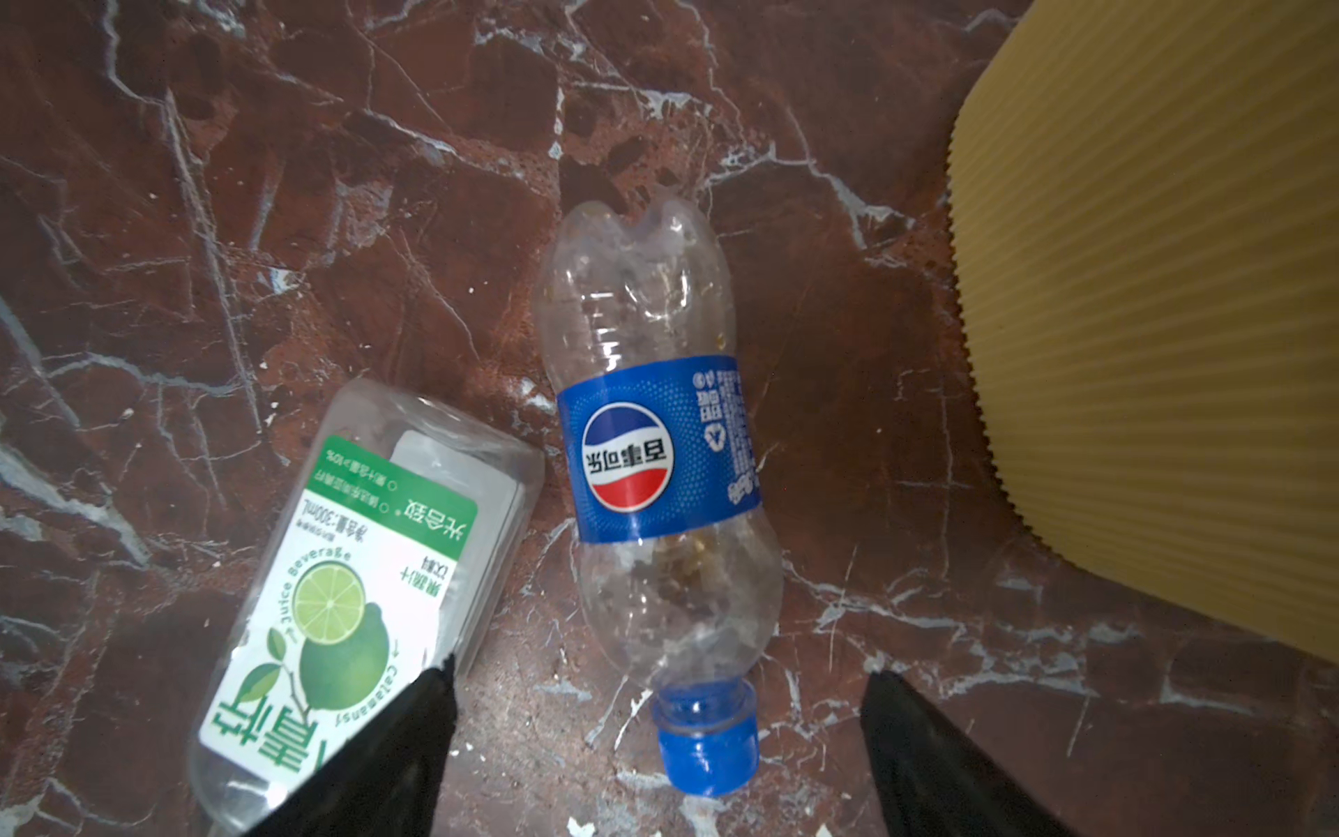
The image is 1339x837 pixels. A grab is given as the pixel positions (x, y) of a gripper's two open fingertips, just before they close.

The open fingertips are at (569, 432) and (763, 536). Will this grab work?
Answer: No

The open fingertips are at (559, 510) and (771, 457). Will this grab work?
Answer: Yes

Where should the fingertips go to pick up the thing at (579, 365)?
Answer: [[547, 506], [783, 460]]

